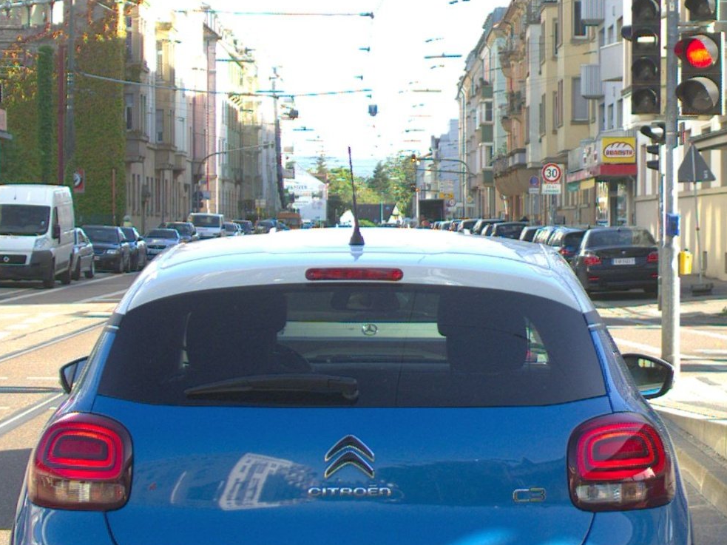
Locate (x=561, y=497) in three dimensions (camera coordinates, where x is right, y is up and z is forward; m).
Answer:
(0.46, -0.52, 5.89)

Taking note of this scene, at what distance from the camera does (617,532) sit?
19.3ft

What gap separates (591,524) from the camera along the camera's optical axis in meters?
5.92

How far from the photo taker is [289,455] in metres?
5.89

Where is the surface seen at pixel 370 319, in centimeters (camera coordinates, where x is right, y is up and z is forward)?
(2, -11, 602)

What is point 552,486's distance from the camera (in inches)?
231

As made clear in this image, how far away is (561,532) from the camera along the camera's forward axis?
5879 mm

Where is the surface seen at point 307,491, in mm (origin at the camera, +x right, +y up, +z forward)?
(-129, -503, 5875)

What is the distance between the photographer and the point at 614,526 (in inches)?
240

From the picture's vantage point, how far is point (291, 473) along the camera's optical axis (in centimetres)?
587

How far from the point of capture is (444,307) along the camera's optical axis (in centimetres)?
626

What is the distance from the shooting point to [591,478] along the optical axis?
598 cm
